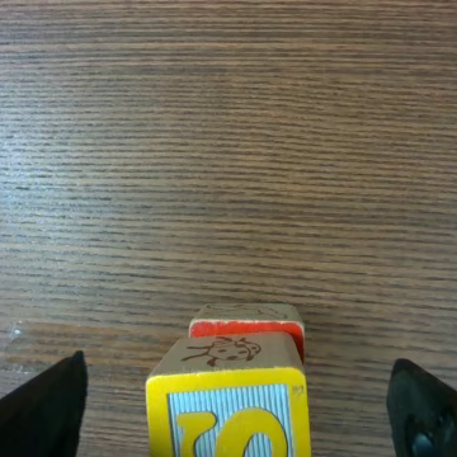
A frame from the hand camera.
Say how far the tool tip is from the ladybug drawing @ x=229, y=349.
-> 1 centimeter
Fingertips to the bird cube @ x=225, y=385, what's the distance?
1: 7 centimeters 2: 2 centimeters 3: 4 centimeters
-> 2: 2 centimeters
